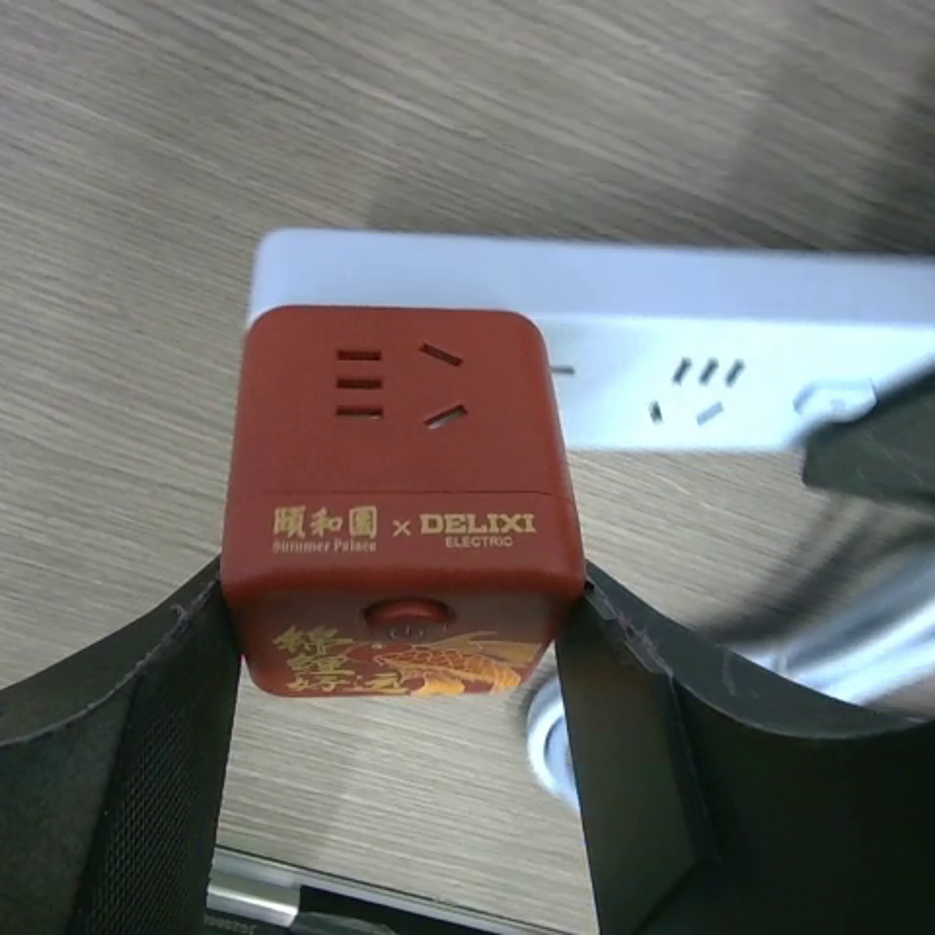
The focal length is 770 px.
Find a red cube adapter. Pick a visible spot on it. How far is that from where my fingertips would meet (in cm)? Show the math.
Where the fingertips would meet: at (409, 565), depth: about 14.9 cm
Red cube adapter: at (406, 560), depth: about 11.1 cm
Ahead = object depth - fingertip depth = 11.1 - 14.9 = -3.8 cm
Right of the fingertips: about 0.0 cm
Down from the fingertips: about -0.5 cm
Straight-line distance = sqrt(ahead^2 + right^2 + down^2) = sqrt((-3.8)^2 + 0.0^2 + (-0.5)^2) = 3.8 cm
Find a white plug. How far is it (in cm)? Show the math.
Location: (686, 349)
Edges: (623, 449), (633, 246)
Size in pixels = sqrt((633 - 623)^2 + (449 - 246)^2) = 203 px
True size: about 4.8 cm
Depth = focal length * true size / size in pixels = 770 * 4.8 / 203 = 18.2 cm
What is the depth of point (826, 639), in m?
0.276
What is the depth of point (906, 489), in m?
0.184
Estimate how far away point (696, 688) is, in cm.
8.0
